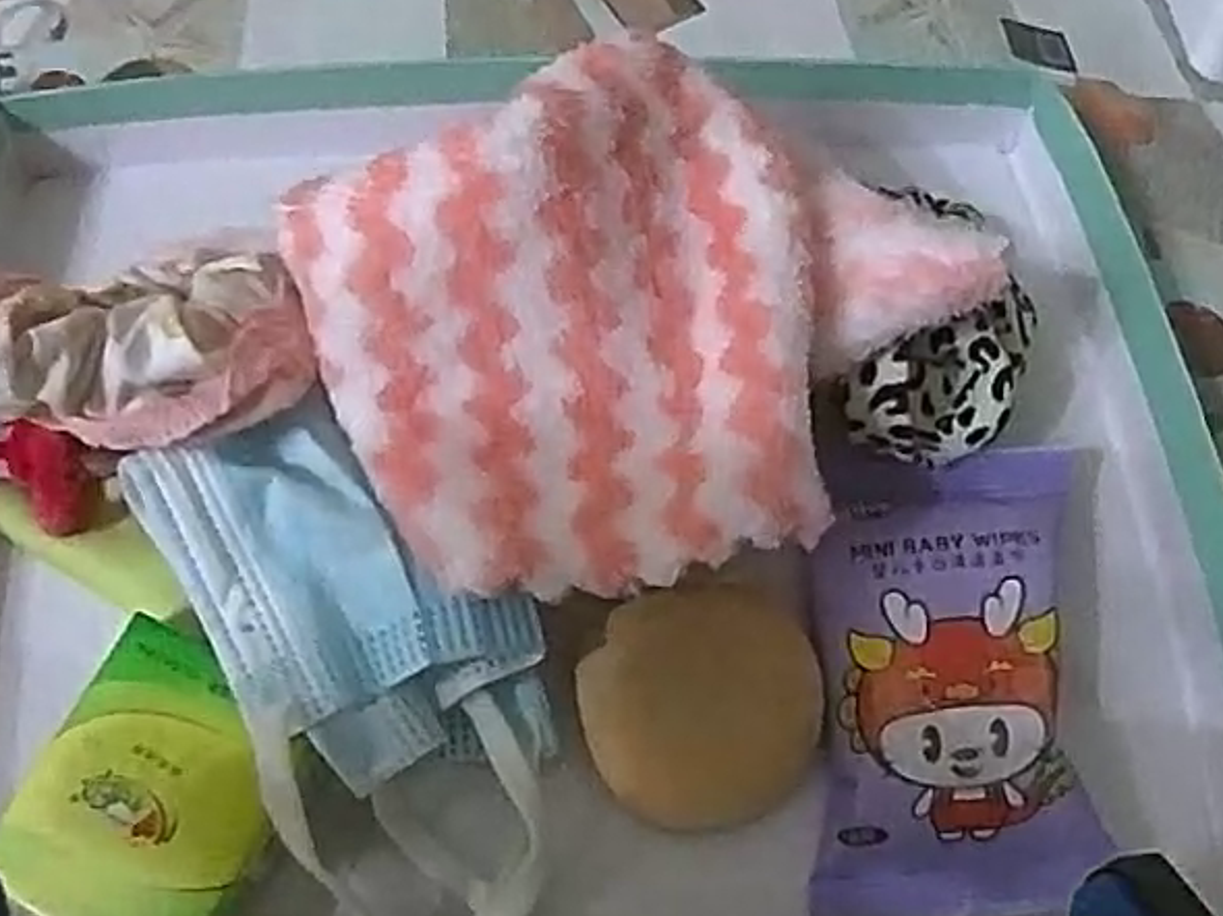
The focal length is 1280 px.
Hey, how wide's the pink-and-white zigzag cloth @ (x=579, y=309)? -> 4.6 in
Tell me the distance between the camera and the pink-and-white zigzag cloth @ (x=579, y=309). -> 9.2 in
